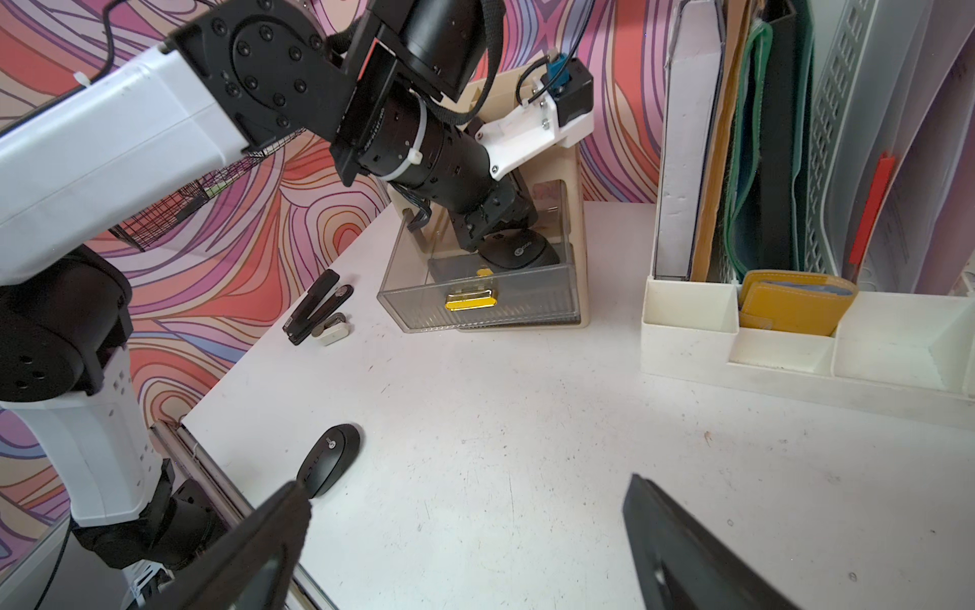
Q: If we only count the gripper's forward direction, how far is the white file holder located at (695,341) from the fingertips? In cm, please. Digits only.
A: 25.3
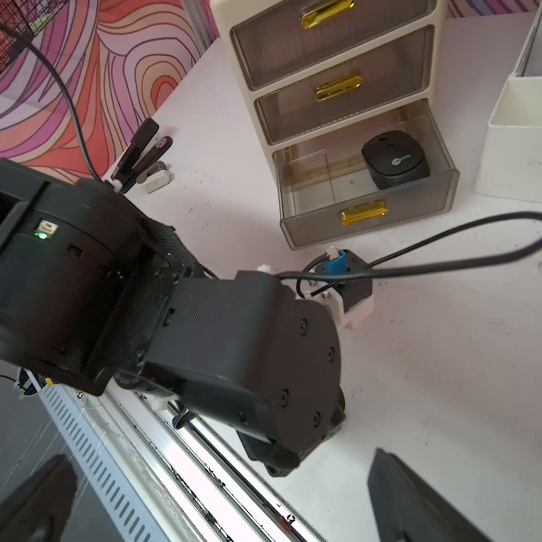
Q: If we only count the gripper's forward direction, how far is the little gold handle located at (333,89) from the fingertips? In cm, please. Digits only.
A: 38.0
